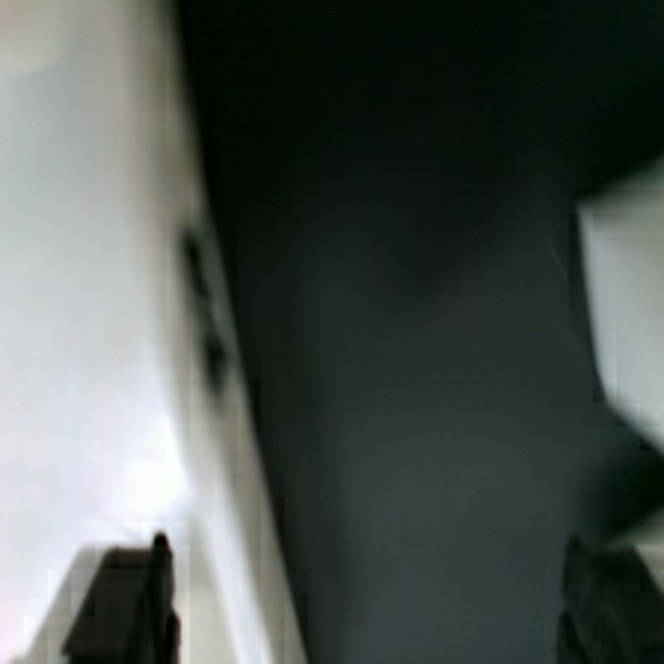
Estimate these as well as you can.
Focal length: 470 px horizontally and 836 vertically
Q1. Which one's further back, the spot at pixel (377, 134) or the spot at pixel (517, 597)?
A1. spot at pixel (517, 597)

Q2. How far is the spot at pixel (315, 152) from where the picture was taken (millimeters)? Just the number.
A2. 117

Q3. What is the distance between the camera and the spot at pixel (303, 404) (millimeters)? Just the number.
A3. 126

Q4. The spot at pixel (383, 576) is less than 300mm from camera, true?
A4. Yes

Q5. Between the spot at pixel (383, 576) and the spot at pixel (303, 404), what's the distance (millimeters)? Just the number.
A5. 38

Q6. What's the camera's distance to the spot at pixel (618, 339) (millimeters)? Just the number.
A6. 121

Q7. If I'm looking through this camera, how far away is the spot at pixel (594, 173) (millimeters)? Just the number.
A7. 123

Q8. Could you work out the distance between the spot at pixel (315, 152) and the spot at pixel (517, 597) (millimeters)? Just the number.
A8. 94

